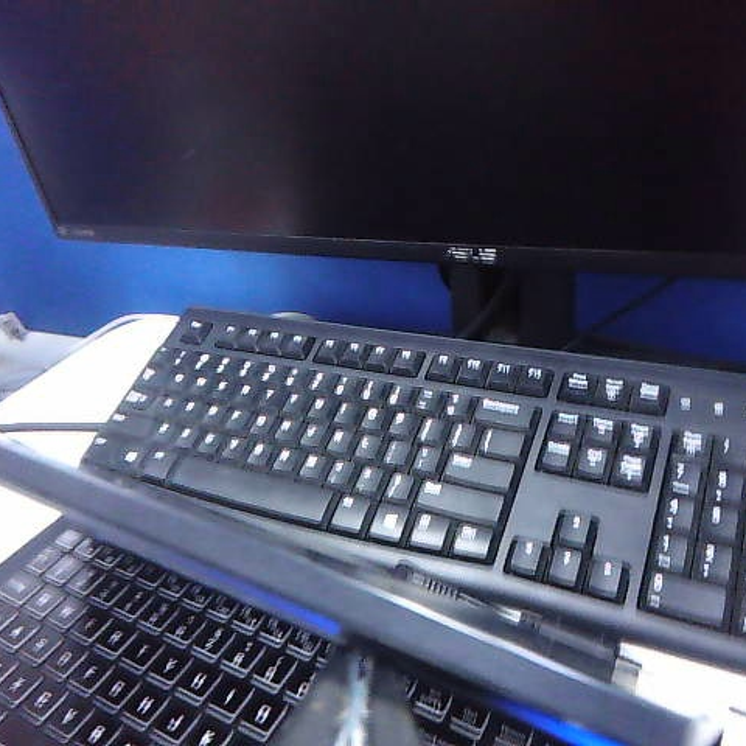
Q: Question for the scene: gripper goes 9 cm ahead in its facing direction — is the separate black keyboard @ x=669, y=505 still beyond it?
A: Yes.
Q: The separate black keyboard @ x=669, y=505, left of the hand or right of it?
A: right
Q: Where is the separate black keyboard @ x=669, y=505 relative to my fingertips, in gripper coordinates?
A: Right: 12.1 cm; down: 15.1 cm; forward: 19.6 cm.
